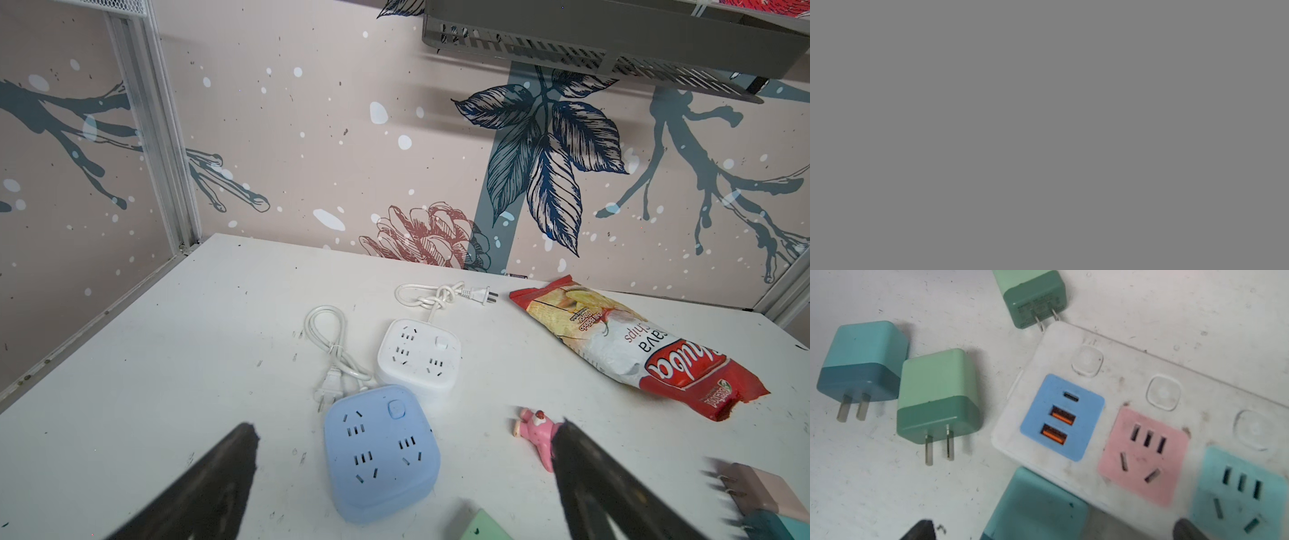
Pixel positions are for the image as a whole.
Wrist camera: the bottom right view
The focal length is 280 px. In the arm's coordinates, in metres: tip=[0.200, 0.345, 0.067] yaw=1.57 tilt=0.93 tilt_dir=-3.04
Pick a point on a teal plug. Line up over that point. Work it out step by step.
Teal plug: pixel (1030, 538)
Where the gripper would land: (1062, 529)
Gap right in the image ≈ -0.014 m
Gap up in the image ≈ -0.003 m
Image right, in the arm's axes = (cos(yaw), sin(yaw)) = (cos(1.57), sin(1.57)) = (0.001, 1.000)
Image up, in the arm's axes = (-sin(yaw), cos(yaw)) = (-1.000, 0.001)
Move = gap right × image right + gap up × image up = -0.014 × (0.001, 1.000) + (-0.003) × (-1.000, 0.001) = (0.003, -0.014) m
Target = tip + move = (0.200, 0.345) + (0.003, -0.014) = (0.203, 0.331) m
Distance to move = √(0.003² + (-0.014)²) = 0.014 m
Lined up already (within 0.02 m)? 0.014 < 0.02, so yes
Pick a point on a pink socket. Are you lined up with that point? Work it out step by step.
Pink socket: pixel (1142, 453)
Where the gripper would land: (1062, 529)
Gap right in the image ≈ 0.040 m
Gap up in the image ≈ 0.029 m
Image right, in the arm's axes = (cos(yaw), sin(yaw)) = (cos(1.57), sin(1.57)) = (0.001, 1.000)
Image up, in the arm's axes = (-sin(yaw), cos(yaw)) = (-1.000, 0.001)
Move = gap right × image right + gap up × image up = 0.040 × (0.001, 1.000) + 0.029 × (-1.000, 0.001) = (-0.029, 0.040) m
Target = tip + move = (0.200, 0.345) + (-0.029, 0.040) = (0.171, 0.385) m
Distance to move = √((-0.029)² + 0.040²) = 0.049 m
Lined up (within 0.02 m)? 0.049 ≥ 0.02, so no
